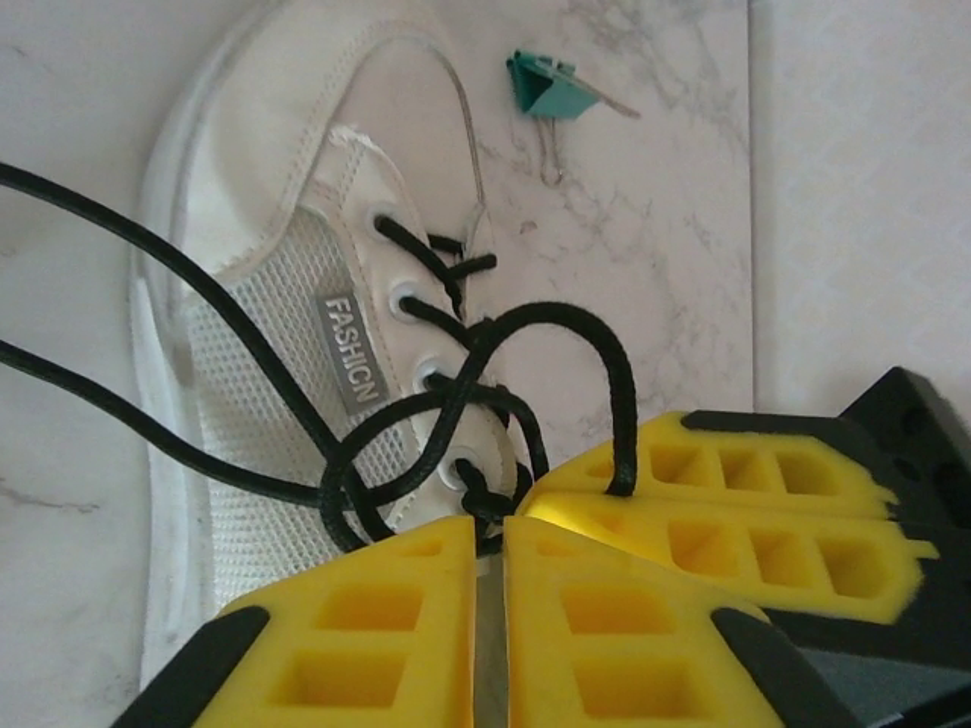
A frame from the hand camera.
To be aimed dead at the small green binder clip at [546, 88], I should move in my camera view up.
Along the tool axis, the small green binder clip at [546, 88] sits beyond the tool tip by twenty-two centimetres.
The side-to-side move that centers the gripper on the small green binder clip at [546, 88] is two centimetres right.
